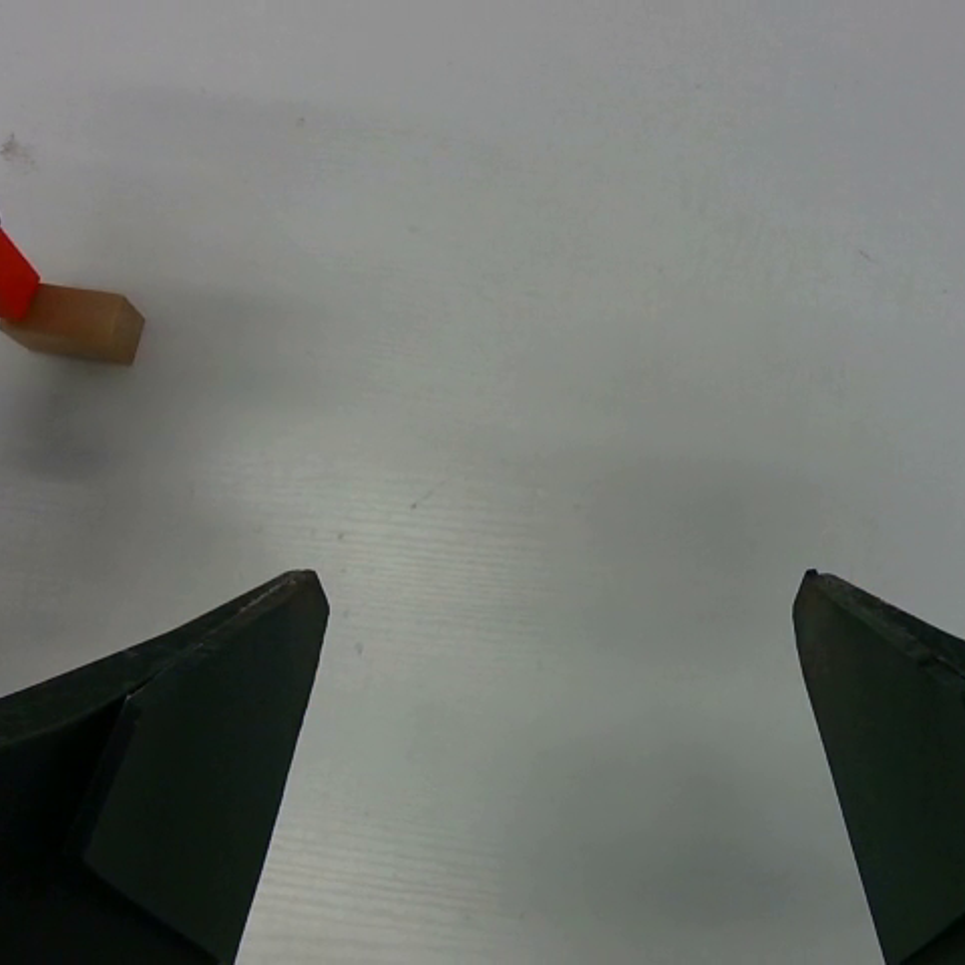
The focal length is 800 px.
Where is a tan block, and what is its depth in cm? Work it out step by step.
Pixel: (81, 322)
Opposite edges: (67, 354), (77, 290)
Size in the image = √((77 - 67)² + (354 - 290)²) = 65 px
True size ≈ 2.9 cm
Distance from the camera = focal length · true size / size in the image = 800 · 2.9 / 65 = 35.7 cm
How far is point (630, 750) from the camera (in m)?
0.346
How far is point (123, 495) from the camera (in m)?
0.356
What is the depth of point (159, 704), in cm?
9.1
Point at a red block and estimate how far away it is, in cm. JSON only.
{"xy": [1, 280], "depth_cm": 32.3}
